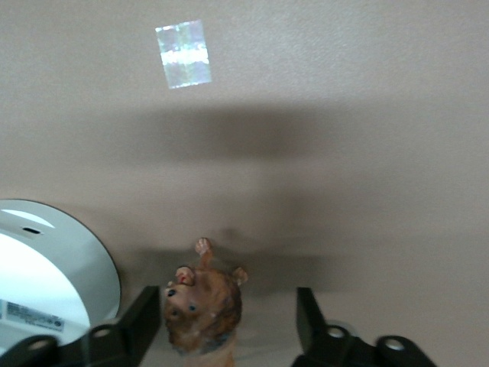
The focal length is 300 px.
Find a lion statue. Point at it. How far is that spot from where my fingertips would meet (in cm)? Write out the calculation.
Where the fingertips would meet: pixel (228, 298), depth ≈ 16.4 cm
Lion statue: pixel (201, 306), depth ≈ 12.6 cm
Ahead = object depth - fingertip depth = 12.6 - 16.4 = -3.8 cm
Right of the fingertips ≈ -0.9 cm
Down from the fingertips ≈ -1.1 cm
Distance = sqrt(ahead^2 + right^2 + down^2) = sqrt((-3.8)^2 + (-0.9)^2 + (-1.1)^2) = 4.1 cm
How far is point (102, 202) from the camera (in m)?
0.18
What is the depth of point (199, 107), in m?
0.16
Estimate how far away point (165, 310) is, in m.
0.13
